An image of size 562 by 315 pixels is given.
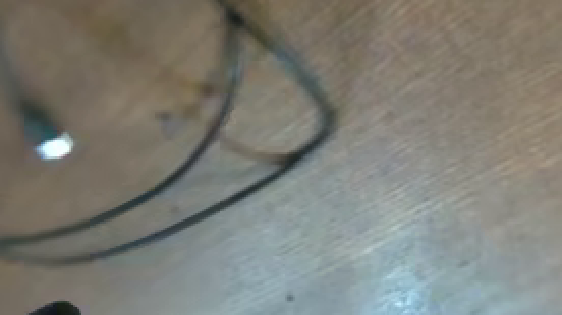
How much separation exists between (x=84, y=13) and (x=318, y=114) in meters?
0.100

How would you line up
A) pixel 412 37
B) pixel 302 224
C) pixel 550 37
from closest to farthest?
pixel 550 37 → pixel 412 37 → pixel 302 224

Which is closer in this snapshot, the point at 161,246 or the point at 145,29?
the point at 145,29

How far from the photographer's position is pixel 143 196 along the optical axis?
32.2cm

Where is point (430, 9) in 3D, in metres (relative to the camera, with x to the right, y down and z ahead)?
(0.047, -0.047, 0.204)

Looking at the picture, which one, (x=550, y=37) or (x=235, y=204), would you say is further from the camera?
(x=235, y=204)

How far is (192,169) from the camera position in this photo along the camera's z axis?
0.297 meters

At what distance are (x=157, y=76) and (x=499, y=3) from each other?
0.141 metres

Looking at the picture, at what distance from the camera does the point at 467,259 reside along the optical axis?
0.848 ft

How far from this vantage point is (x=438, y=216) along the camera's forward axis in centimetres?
25.2

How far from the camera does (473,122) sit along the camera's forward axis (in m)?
0.221

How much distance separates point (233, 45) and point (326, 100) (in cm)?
4.0

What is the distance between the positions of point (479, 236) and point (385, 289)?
5.7 cm

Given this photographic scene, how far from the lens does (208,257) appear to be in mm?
328

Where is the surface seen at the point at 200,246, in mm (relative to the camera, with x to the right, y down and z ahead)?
(-35, 41, 326)

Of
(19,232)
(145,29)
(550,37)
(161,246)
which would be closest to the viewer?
(550,37)

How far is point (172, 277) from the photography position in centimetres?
35.0

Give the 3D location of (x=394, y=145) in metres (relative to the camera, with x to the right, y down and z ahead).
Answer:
(0.042, -0.004, 0.242)

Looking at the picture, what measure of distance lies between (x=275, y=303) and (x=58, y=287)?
0.459 ft

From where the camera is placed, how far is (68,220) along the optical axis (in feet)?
1.177

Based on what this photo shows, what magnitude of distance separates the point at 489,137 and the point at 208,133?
0.116 m

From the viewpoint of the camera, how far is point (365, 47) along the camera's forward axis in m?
0.223

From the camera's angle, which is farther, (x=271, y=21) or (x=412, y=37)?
(x=271, y=21)
